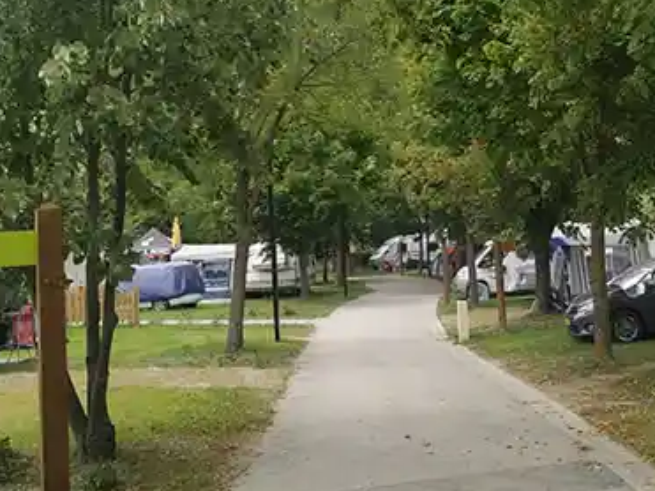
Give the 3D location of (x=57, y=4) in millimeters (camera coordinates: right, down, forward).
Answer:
(-2091, -1883, 9492)

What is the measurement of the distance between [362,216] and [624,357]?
118 ft

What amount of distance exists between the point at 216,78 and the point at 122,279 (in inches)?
72.3

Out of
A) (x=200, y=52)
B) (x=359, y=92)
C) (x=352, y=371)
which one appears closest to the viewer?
(x=200, y=52)

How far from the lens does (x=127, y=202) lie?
10.9m

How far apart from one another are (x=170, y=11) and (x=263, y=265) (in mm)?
37149

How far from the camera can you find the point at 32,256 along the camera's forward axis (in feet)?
23.2

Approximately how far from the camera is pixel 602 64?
50.6 feet

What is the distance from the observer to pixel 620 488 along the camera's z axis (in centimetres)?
874

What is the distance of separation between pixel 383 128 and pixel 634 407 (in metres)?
15.7

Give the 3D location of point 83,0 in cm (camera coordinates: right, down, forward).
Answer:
(-192, -194, 963)

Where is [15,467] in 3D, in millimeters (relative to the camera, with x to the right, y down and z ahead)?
(-2586, 1852, 10130)

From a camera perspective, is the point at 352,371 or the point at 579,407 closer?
the point at 579,407

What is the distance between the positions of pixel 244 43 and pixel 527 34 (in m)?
5.54

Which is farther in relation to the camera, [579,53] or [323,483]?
[579,53]

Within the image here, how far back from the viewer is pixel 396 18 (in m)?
12.8

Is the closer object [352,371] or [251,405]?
[251,405]

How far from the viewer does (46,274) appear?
272 inches

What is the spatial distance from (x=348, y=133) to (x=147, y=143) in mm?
26391

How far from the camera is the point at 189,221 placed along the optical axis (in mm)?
61978

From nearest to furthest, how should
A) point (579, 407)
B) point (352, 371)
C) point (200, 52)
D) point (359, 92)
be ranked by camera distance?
point (200, 52)
point (579, 407)
point (352, 371)
point (359, 92)

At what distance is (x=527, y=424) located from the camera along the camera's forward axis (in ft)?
40.4

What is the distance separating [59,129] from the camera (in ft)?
28.8
